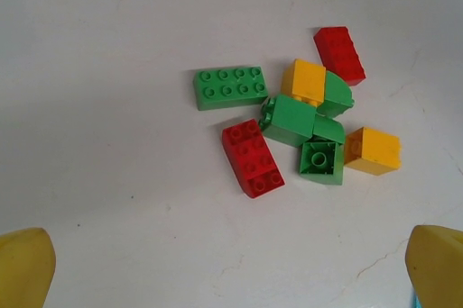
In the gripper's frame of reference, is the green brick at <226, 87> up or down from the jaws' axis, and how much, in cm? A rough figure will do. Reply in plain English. The TCP, moving up or down in the end effector's frame to center on the green brick at <226, 87>, needs to go 4 centimetres down.
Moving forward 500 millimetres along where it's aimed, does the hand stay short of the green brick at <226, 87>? No.
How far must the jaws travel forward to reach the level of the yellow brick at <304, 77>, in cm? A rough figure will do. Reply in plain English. The yellow brick at <304, 77> lies ahead of the gripper tips, along the gripper axis, by 24 centimetres.
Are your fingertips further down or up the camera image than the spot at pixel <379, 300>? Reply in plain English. In the camera image, the fingertips appear further up.
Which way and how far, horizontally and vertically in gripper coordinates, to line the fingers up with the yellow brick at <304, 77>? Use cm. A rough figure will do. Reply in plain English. To center the yellow brick at <304, 77> on the tool axis, the gripper moves 7 centimetres to the right and 4 centimetres down.
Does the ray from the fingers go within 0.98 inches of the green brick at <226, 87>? No.
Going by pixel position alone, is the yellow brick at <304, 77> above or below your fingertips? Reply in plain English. The yellow brick at <304, 77> appears above the fingertips in the image.
